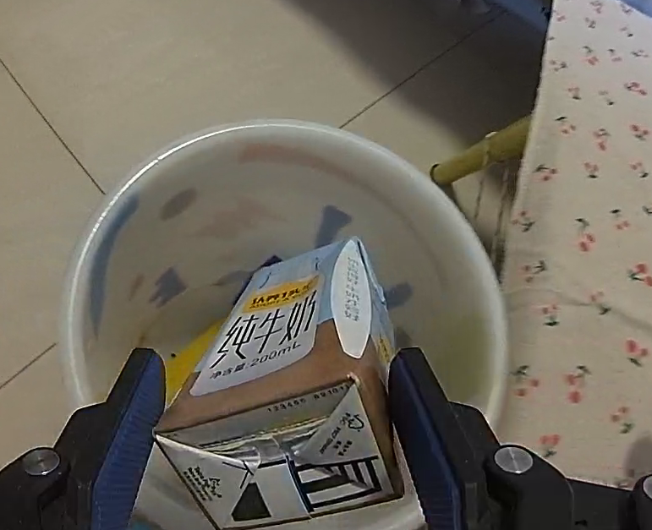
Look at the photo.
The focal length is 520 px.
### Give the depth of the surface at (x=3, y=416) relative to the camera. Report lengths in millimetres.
The camera is 400 millimetres from the surface at (x=3, y=416).

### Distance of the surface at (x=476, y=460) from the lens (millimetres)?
Roughly 81 millimetres from the viewpoint.

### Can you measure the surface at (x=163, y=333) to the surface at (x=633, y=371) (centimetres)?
That's roughly 29.4 centimetres.

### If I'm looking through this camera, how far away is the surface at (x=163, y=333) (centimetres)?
Its depth is about 35.0 centimetres.

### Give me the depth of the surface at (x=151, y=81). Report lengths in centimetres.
Looks like 56.8 centimetres.

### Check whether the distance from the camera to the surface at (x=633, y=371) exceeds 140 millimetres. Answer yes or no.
yes

